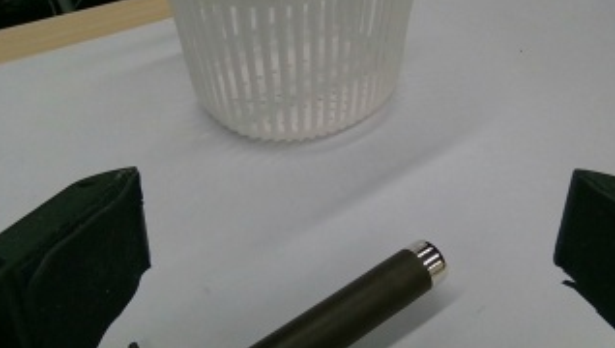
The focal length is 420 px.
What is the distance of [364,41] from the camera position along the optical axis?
0.200m

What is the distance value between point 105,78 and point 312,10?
16.3 centimetres

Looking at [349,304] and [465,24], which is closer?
[349,304]

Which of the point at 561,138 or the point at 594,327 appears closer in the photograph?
the point at 594,327

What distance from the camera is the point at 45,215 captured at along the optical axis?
7.1cm

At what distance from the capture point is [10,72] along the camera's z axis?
0.274 metres

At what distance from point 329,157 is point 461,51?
14.6 cm

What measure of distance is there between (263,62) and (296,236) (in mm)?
78

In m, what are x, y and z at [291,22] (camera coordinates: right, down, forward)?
(-0.006, -0.062, 0.171)

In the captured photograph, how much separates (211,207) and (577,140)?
203mm

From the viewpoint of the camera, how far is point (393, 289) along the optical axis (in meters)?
0.149

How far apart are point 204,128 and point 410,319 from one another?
0.487 feet

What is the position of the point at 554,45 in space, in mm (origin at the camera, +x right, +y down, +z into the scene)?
(182, -95, 302)

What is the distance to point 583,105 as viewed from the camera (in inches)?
9.96

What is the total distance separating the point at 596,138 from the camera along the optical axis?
232 mm

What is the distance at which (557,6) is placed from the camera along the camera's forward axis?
13.63 inches

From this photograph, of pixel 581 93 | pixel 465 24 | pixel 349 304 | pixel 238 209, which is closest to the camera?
pixel 349 304

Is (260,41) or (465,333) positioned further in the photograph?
(260,41)

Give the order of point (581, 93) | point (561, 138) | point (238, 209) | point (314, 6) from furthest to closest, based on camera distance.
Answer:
point (581, 93) > point (561, 138) > point (238, 209) > point (314, 6)

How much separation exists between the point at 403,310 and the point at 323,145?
9.8cm

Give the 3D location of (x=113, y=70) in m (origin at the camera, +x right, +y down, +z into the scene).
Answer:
(-0.126, -0.067, 0.276)

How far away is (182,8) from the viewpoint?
0.608ft

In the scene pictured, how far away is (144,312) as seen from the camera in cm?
16.1
